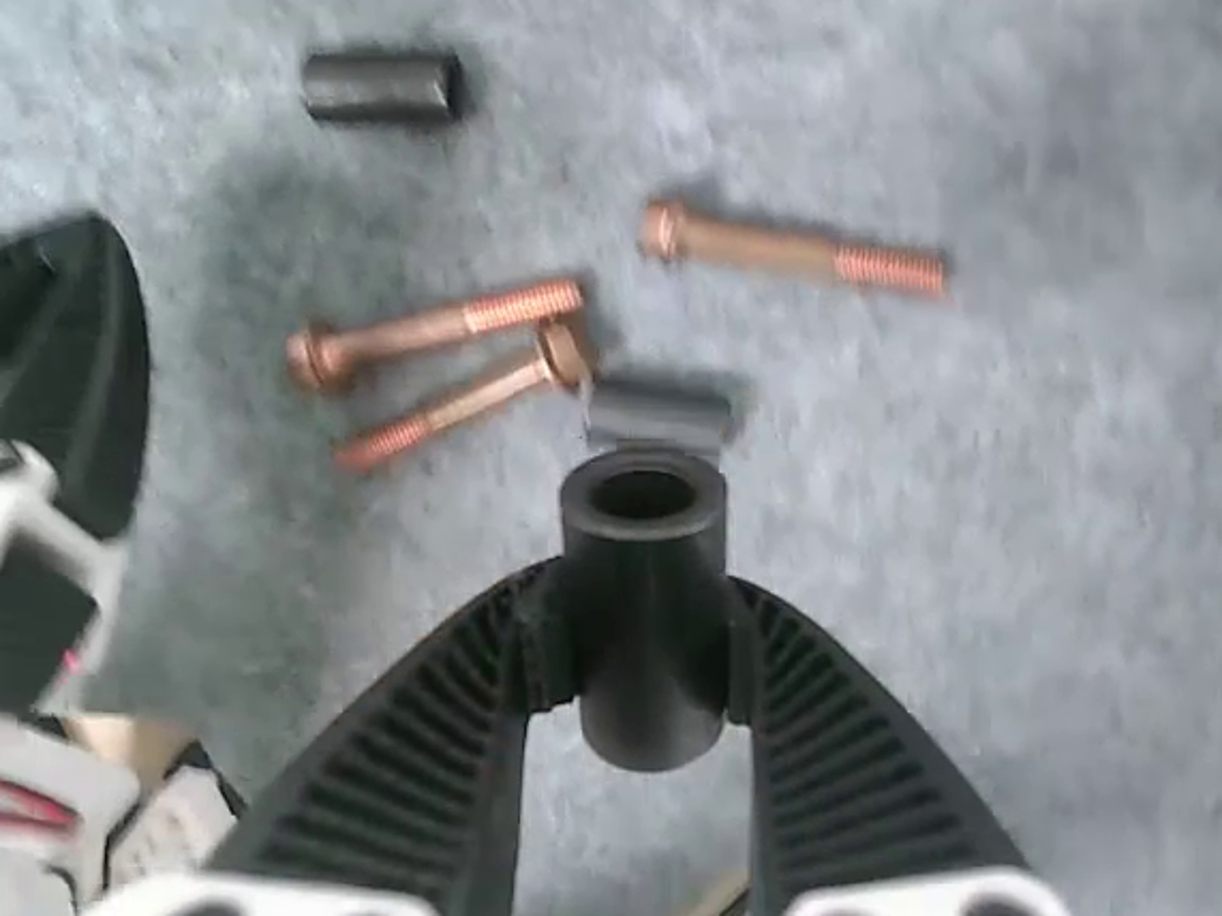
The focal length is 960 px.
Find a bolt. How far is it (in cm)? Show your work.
Position in the image: (326, 358)
Endpoints: (287, 364), (574, 312)
Apparent size = √((574 - 287)² + (364 - 312)²) = 292 px
Physical size ≈ 7.1 cm
Depth = focal length · physical size / apparent size = 960 · 7.1 / 292 = 23.3 cm
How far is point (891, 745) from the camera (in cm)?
9.6
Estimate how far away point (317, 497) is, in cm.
26.2
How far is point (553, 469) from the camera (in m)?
0.26
